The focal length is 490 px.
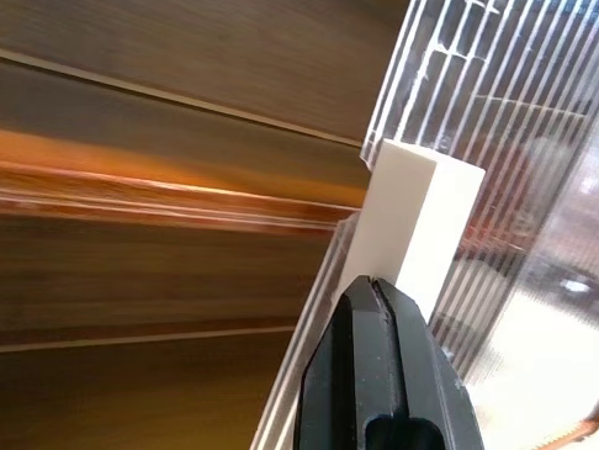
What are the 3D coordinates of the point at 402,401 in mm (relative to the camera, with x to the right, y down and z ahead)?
(15, 25, 68)

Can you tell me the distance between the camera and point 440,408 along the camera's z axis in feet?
0.22

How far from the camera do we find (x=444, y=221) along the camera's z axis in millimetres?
105

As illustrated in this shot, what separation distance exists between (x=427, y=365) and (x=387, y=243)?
0.125ft

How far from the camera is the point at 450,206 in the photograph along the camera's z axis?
104 mm

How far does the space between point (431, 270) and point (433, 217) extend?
0.041ft

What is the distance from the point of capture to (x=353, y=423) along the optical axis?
6.4 centimetres

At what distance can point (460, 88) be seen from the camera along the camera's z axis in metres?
0.12

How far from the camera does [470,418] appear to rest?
0.222ft

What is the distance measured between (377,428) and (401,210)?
5.3 centimetres

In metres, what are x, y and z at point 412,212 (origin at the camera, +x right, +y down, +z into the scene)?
(0.024, -0.003, 0.103)

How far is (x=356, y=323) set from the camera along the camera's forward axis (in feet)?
0.27

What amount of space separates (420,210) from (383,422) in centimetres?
5.0

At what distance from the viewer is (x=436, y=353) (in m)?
0.08

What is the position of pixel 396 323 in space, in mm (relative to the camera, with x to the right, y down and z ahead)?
(17, 17, 83)

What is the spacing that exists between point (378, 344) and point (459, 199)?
4.4 cm

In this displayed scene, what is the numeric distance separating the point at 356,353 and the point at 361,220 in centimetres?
4.5

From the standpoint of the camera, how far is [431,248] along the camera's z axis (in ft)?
0.35
